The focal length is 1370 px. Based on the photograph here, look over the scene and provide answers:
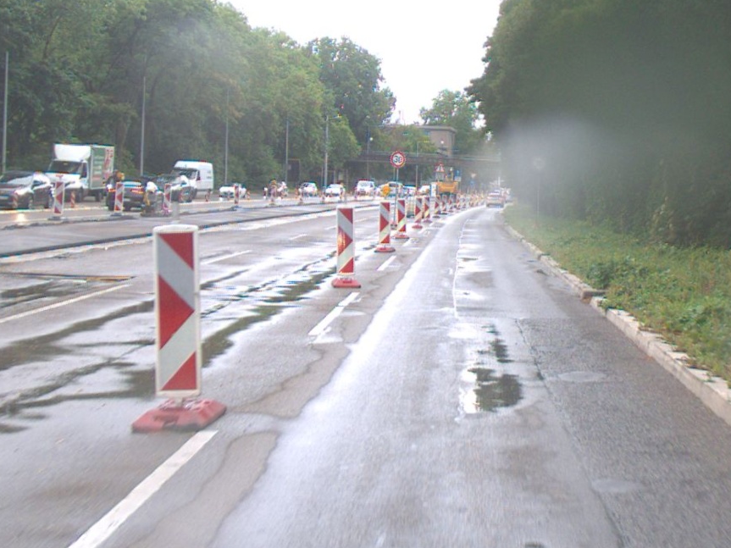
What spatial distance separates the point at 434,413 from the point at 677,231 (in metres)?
23.4

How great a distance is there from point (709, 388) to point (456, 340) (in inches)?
188

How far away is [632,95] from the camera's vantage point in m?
36.5

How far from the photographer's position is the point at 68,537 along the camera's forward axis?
6367mm

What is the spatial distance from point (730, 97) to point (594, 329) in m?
15.7

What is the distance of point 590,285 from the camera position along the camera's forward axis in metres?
21.8

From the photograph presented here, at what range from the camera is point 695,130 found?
28749 millimetres

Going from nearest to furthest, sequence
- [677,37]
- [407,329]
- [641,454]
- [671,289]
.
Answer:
[641,454] → [407,329] → [671,289] → [677,37]

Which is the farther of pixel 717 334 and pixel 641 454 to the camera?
pixel 717 334

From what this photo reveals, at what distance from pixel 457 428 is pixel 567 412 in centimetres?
111

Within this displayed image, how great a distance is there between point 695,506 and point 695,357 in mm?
4973

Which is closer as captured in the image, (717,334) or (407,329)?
(717,334)

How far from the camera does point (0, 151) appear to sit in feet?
254

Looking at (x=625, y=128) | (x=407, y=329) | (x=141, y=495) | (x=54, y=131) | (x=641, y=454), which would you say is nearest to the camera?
(x=141, y=495)

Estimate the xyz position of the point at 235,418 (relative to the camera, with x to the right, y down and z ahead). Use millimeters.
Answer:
(-875, 935, 9525)

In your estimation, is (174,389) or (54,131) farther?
(54,131)

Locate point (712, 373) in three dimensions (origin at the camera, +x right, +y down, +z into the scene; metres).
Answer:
(2.78, 0.76, 10.83)

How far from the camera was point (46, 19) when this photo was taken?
242ft

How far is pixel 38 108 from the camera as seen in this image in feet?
244

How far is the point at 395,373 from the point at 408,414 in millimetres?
2239

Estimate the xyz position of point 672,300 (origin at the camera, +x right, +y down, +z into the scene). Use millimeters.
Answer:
(3554, 301, 15638)

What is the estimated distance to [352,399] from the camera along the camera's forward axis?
10.6m

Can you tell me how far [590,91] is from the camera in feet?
126
